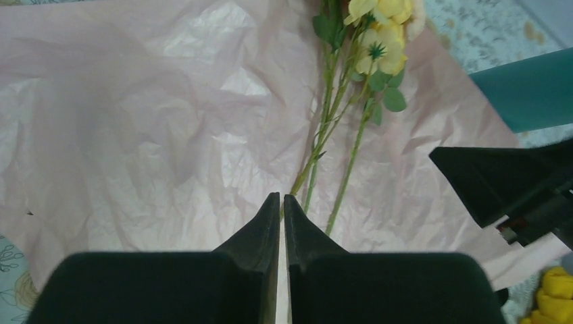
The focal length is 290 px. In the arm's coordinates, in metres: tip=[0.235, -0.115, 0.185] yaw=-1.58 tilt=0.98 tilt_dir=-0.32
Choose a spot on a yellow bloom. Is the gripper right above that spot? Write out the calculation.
Yellow bloom: at (382, 57)
Where the gripper would land: (216, 188)
Offset right in the picture ~ 0.171 m
Offset up in the picture ~ 0.149 m
Picture right, in the arm's axes = (cos(yaw), sin(yaw)) = (cos(-1.58), sin(-1.58)) = (-0.009, -1.000)
Picture up, in the arm's axes = (-sin(yaw), cos(yaw)) = (1.000, -0.009)
Move = offset right * picture right + offset up * picture up = 0.171 * (-0.009, -1.000) + 0.149 * (1.000, -0.009) = (0.147, -0.172) m
Target = tip + move = (0.235, -0.115) + (0.147, -0.172) = (0.382, -0.287) m
Length of the move = sqrt(0.147**2 + (-0.172)**2) = 0.226 m
Lined up (within 0.02 m)? 0.226 >= 0.02, so no
